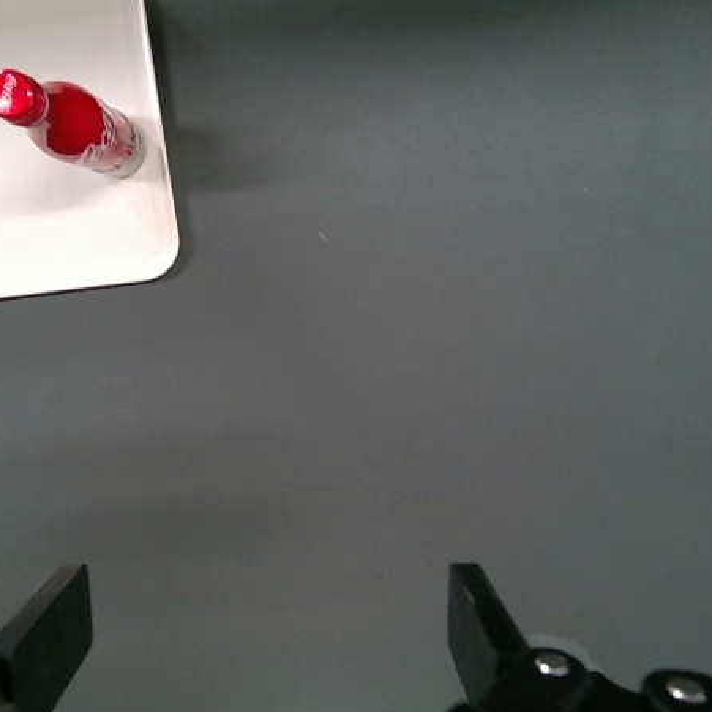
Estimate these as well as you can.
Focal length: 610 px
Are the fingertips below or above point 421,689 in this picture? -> above
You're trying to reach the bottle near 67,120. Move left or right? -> left
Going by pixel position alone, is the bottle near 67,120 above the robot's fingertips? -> yes
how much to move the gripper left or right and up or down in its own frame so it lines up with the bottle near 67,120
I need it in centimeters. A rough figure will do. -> left by 14 centimeters, then up by 18 centimeters
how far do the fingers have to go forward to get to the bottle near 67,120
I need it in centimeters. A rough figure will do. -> 26 centimeters
